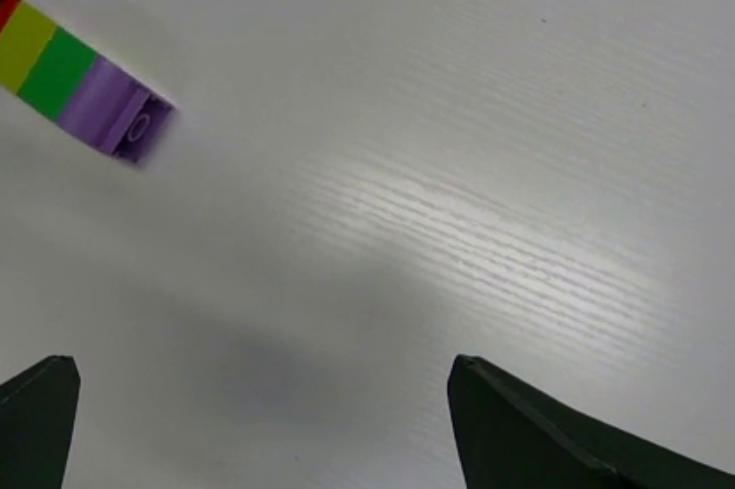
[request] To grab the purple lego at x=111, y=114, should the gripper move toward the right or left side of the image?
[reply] Left.
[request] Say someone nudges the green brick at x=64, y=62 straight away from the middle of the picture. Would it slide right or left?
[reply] Left.
